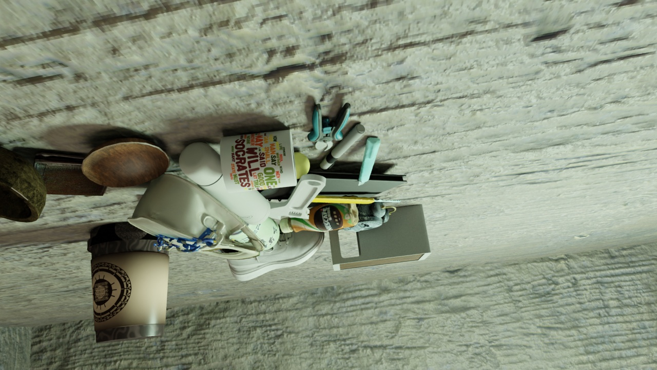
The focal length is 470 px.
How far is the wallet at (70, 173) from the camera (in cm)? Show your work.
Edges: (36, 153), (105, 192)
True span across the view ~ 11.0 cm
Span in pixels = sqrt((105 - 36)**2 + (192 - 153)**2) = 79 px
Depth = focal length * true span / span in pixels = 470 * 11.0 / 79 = 65.4 cm
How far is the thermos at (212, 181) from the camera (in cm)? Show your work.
Edges: (184, 148), (265, 219)
True span across the view ~ 16.4 cm
Span in pixels = sqrt((265 - 184)**2 + (219 - 148)**2) = 108 px
Depth = focal length * true span / span in pixels = 470 * 16.4 / 108 = 71.4 cm
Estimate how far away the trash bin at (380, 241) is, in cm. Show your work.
Edges: (330, 243), (427, 230)
True span across the view ~ 23.8 cm
Span in pixels = sqrt((427 - 330)**2 + (243 - 230)**2) = 98 px
Depth = focal length * true span / span in pixels = 470 * 23.8 / 98 = 114.1 cm
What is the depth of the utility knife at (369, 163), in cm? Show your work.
Edges: (373, 136), (363, 184)
True span across the view ~ 7.6 cm
Span in pixels = sqrt((373 - 363)**2 + (184 - 136)**2) = 49 px
Depth = focal length * true span / span in pixels = 470 * 7.6 / 49 = 72.9 cm
